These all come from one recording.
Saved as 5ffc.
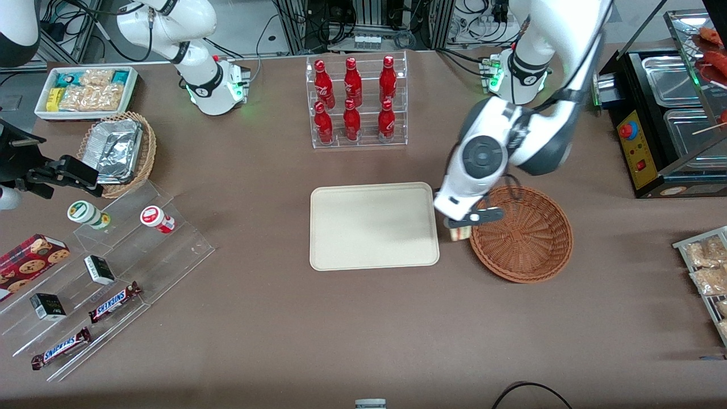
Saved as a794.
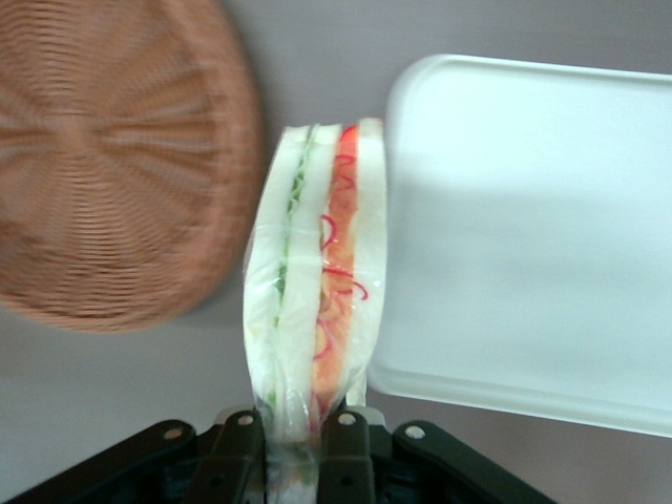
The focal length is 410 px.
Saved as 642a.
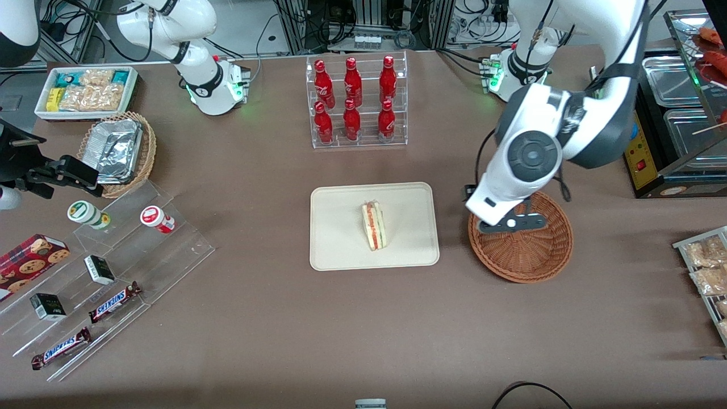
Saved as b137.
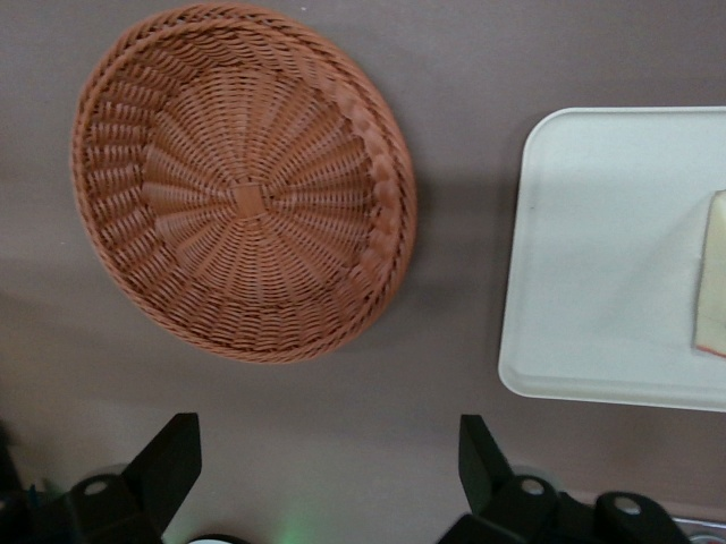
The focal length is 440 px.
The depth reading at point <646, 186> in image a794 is 28 centimeters.
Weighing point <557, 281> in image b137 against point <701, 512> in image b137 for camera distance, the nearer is point <557, 281> in image b137.
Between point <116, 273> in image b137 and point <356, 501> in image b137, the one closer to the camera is point <116, 273> in image b137.
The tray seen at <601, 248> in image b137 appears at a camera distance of 38 centimeters.
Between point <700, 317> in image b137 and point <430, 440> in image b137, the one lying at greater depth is point <430, 440> in image b137.
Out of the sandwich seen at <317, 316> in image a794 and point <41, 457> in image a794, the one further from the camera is point <41, 457> in image a794.
